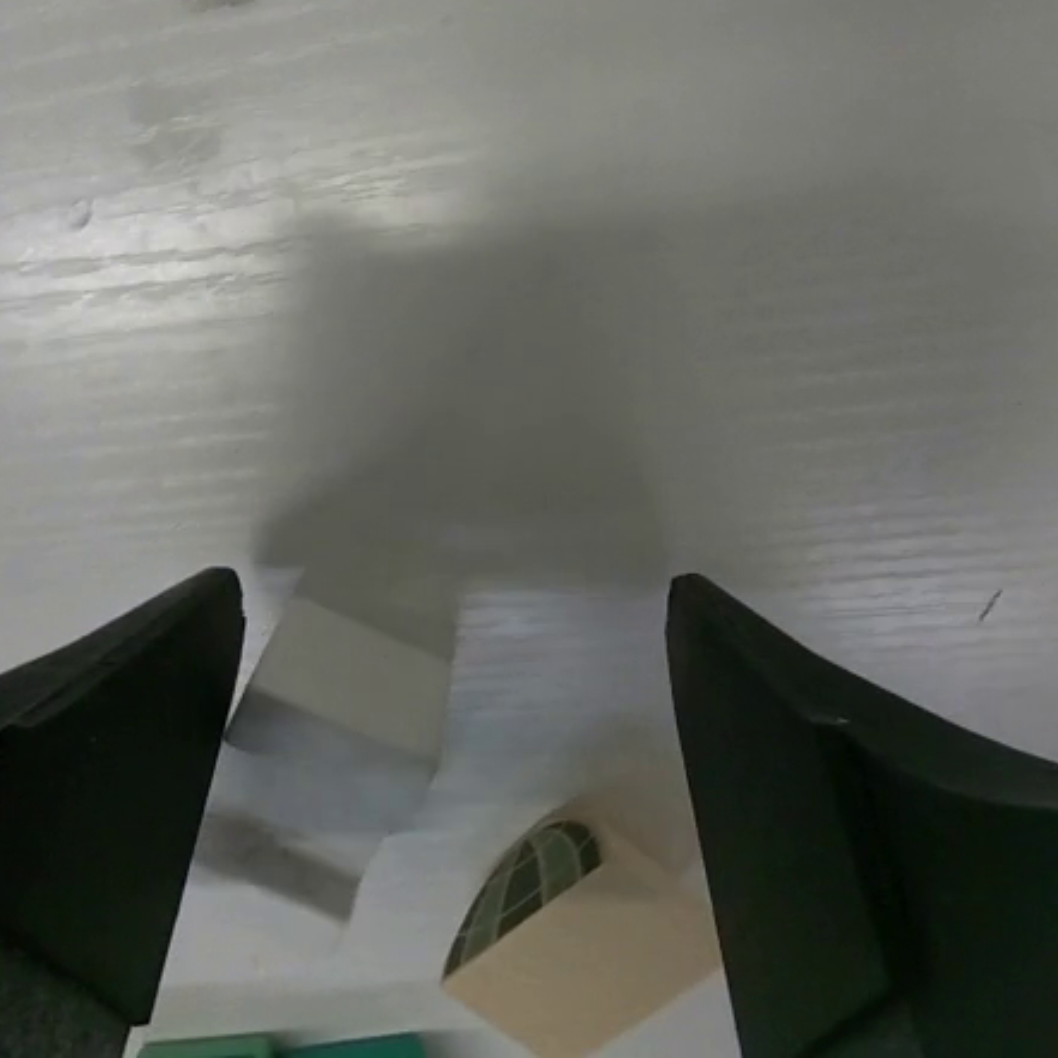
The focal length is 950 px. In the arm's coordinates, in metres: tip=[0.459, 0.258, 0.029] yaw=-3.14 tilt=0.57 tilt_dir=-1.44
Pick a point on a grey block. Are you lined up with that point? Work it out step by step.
Grey block: at (341, 687)
Where the gripper would land: (456, 574)
Error right in the image ≈ -0.017 m
Error up in the image ≈ -0.014 m
Image right, in the arm's axes = (cos(yaw), sin(yaw)) = (cos(-3.14), sin(-3.14)) = (-1.000, -0.002)
Image up, in the arm's axes = (-sin(yaw), cos(yaw)) = (0.002, -1.000)
Move = error right * image right + error up * image up = -0.017 * (-1.000, -0.002) + (-0.014) * (0.002, -1.000) = (0.017, 0.014) m
New position = tip + move = (0.459, 0.258) + (0.017, 0.014) = (0.476, 0.272) m
Distance to move = sqrt(0.017^2 + 0.014^2) = 0.022 m
Lined up (within 0.02 m)? 0.022 >= 0.02, so no
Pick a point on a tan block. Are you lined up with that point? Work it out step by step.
Tan block: at (586, 939)
Where the gripper would land: (456, 574)
Error right in the image ≈ 0.023 m
Error up in the image ≈ -0.056 m
Image right, in the arm's axes = (cos(yaw), sin(yaw)) = (cos(-3.14), sin(-3.14)) = (-1.000, -0.002)
Image up, in the arm's axes = (-sin(yaw), cos(yaw)) = (0.002, -1.000)
Move = error right * image right + error up * image up = 0.023 * (-1.000, -0.002) + (-0.056) * (0.002, -1.000) = (-0.023, 0.056) m
New position = tip + move = (0.459, 0.258) + (-0.023, 0.056) = (0.436, 0.314) m
Distance to move = sqrt((-0.023)^2 + 0.056^2) = 0.061 m
Lined up (within 0.02 m)? 0.061 >= 0.02, so no
